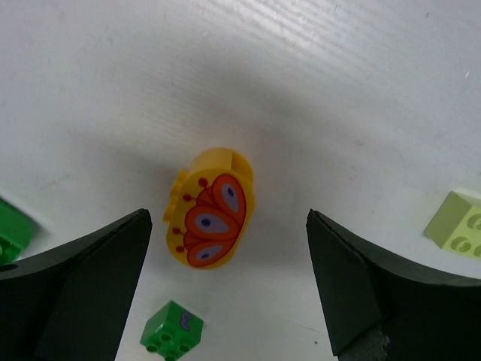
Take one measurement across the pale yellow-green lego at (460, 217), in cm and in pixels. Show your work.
True size ~ 3.5 cm
Opposite edges: (450, 251), (467, 195)
Size in pixels = sqrt((467 - 450)**2 + (251 - 195)**2) = 59 px
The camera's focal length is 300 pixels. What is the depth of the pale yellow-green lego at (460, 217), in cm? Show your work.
Distance from the camera = focal length * true size / size in pixels = 300 * 3.5 / 59 = 17.8 cm
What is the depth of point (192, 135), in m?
0.17
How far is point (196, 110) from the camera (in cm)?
15.9
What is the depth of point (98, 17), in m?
0.14
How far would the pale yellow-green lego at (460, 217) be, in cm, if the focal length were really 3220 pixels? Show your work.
Distance from the camera = focal length * true size / size in pixels = 3220 * 3.5 / 59 = 191.0 cm
